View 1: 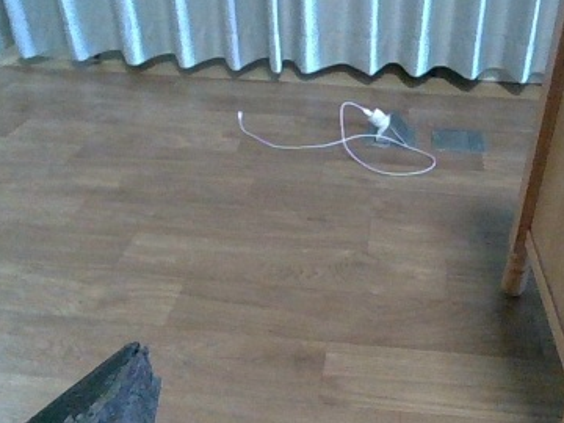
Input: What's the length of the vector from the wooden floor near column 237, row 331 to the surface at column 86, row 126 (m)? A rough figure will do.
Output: 0.8
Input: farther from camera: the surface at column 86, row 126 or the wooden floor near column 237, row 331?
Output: surface at column 86, row 126
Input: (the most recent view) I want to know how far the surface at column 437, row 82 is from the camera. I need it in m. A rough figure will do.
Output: 1.8
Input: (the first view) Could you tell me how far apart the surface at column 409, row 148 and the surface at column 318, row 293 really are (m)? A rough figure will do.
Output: 0.6
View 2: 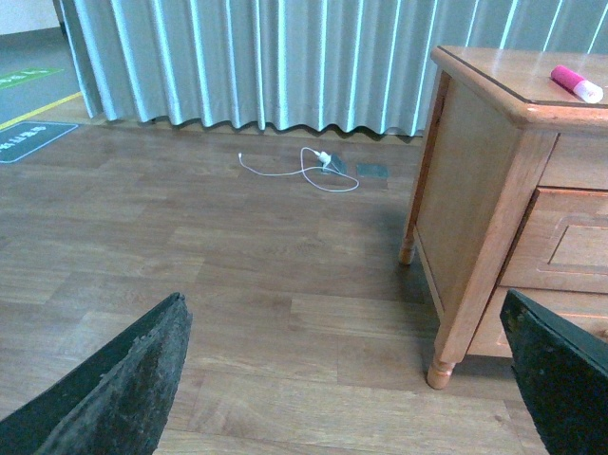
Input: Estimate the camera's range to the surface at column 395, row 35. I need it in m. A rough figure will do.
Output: 1.5
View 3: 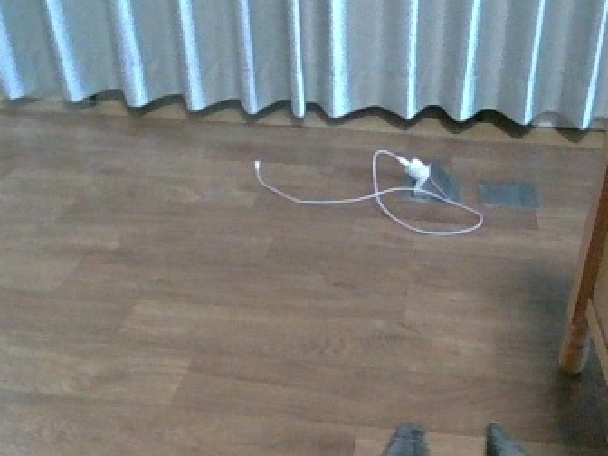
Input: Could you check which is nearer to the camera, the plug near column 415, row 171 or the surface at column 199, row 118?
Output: plug near column 415, row 171
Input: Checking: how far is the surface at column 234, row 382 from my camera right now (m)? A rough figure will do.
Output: 1.0
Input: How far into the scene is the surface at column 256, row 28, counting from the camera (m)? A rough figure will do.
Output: 1.7
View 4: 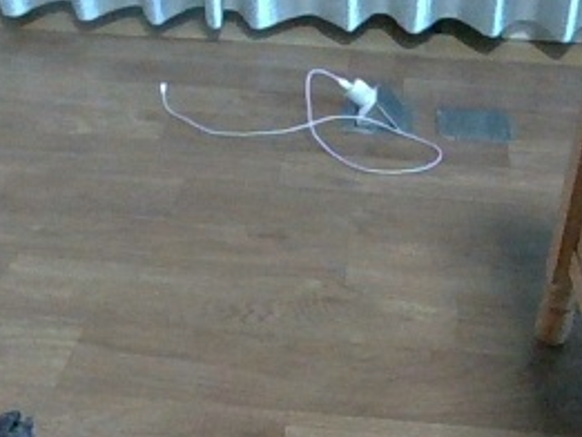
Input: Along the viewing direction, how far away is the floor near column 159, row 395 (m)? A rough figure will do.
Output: 0.9
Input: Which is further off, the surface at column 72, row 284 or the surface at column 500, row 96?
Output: surface at column 500, row 96
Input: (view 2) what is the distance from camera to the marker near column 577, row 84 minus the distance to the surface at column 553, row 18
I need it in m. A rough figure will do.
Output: -1.0
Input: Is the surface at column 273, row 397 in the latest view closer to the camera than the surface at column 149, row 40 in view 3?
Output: yes
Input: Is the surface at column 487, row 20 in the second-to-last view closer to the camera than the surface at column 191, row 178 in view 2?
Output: no
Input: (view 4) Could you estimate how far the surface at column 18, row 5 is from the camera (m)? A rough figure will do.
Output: 1.8
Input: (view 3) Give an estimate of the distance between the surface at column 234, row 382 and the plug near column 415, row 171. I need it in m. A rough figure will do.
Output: 0.7
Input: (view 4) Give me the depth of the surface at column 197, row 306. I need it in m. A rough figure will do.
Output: 1.0
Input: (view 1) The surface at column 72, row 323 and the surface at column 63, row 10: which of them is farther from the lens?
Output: surface at column 63, row 10
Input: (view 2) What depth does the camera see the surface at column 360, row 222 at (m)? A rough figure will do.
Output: 1.2
